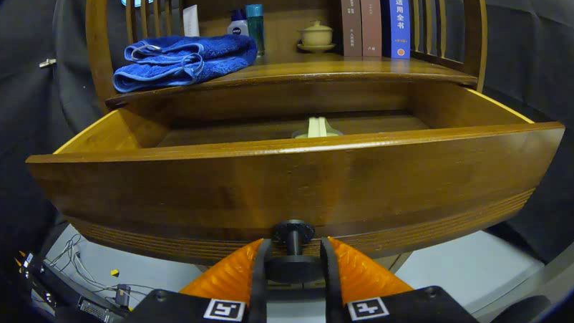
(1) What distance separates the wooden drawer seen at (293, 179) from the camera?
1) 20.7 cm 2) 8.1 cm 3) 5.1 cm 4) 13.0 cm
Solution: 4) 13.0 cm
(2) Find the distance between the folded blue towel seen at (183, 61) and the camera.
1) 108.4 cm 2) 49.8 cm 3) 22.9 cm
Solution: 3) 22.9 cm
(3) depth of the surface at (230, 156)
1) 12.3 cm 2) 6.7 cm 3) 3.7 cm 4) 22.4 cm
Solution: 1) 12.3 cm
(4) Which of these two is further from the camera: the saucer seen at (317, 47), the surface at (476, 39)?
1) the surface at (476, 39) 2) the saucer seen at (317, 47)
Solution: 2) the saucer seen at (317, 47)
(5) Distance of the surface at (283, 88) from the lens?
1) 19.3 cm 2) 36.0 cm
Solution: 2) 36.0 cm
(6) camera to the surface at (173, 126) distance pls
1) 26.9 cm 2) 39.7 cm 3) 18.3 cm 4) 58.5 cm
Solution: 2) 39.7 cm
